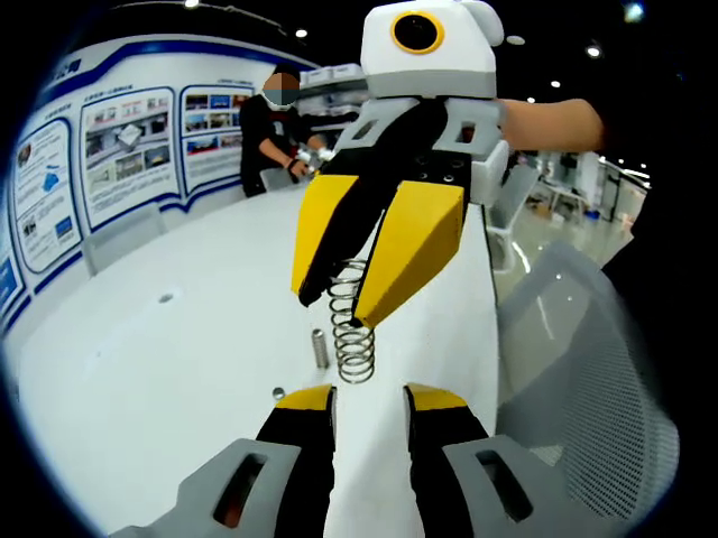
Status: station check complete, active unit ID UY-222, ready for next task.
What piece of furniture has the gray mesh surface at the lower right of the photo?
A chair

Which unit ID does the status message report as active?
The active unit ID is UY-222.

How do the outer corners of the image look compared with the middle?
The corners are dark, while the middle of the image is bright.

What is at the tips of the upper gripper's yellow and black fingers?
A thin metal coil spring is at the tips of the upper gripper's fingers.

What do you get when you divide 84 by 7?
Dividing 84 by 7 gives 12.

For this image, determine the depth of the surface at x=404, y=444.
approx. 0.187 m

